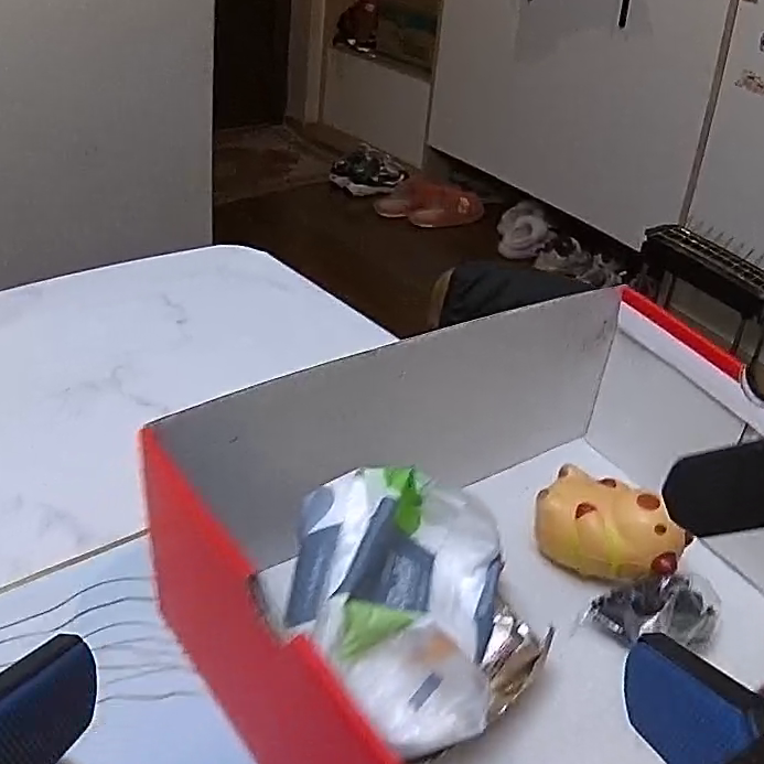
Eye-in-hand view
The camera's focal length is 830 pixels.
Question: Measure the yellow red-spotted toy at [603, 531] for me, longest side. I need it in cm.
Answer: Roughly 7.7 cm.

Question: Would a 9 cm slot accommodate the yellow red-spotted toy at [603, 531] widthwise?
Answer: Yes

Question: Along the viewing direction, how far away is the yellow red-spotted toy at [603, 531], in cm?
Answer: Around 38.1 cm.

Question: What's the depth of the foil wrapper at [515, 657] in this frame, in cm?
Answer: Roughly 32.3 cm from the viewpoint.

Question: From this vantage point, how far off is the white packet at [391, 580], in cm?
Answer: Around 30.3 cm.

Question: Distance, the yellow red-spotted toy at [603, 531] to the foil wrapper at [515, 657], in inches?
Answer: approx 3.6 in

